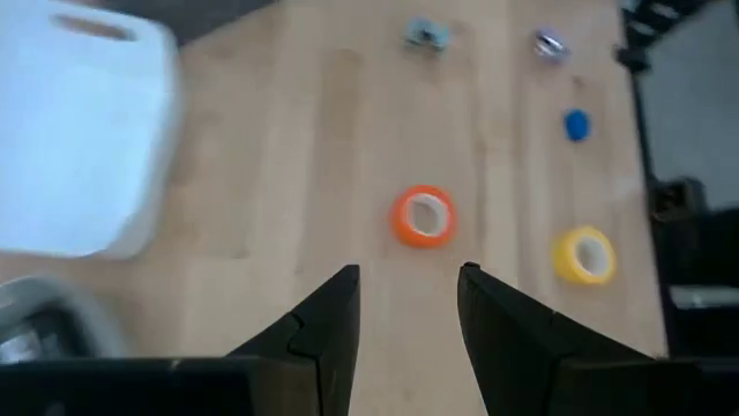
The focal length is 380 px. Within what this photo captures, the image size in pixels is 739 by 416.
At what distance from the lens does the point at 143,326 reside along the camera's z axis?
0.315 meters

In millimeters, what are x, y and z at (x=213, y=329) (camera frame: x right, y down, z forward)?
(-140, 104, 327)

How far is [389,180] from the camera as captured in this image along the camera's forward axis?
1.310 ft

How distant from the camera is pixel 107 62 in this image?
345 mm

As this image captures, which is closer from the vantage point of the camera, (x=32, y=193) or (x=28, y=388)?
(x=28, y=388)

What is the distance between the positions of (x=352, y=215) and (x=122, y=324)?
0.222m

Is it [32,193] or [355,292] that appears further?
[32,193]

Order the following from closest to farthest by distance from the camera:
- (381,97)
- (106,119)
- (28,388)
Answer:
(28,388) < (106,119) < (381,97)

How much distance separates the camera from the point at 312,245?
0.364 meters

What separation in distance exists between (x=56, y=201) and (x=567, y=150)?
1.776 feet

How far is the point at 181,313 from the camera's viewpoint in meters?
0.324

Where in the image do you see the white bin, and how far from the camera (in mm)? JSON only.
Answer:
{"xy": [75, 139], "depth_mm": 340}

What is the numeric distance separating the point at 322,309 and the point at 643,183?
53.7 cm

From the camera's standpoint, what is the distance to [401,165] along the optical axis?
0.407 meters

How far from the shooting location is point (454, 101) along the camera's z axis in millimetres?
444

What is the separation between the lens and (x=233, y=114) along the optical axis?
381 mm

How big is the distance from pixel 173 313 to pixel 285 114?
21.9cm

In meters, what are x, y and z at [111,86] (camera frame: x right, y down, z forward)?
(-0.253, -0.122, 0.358)
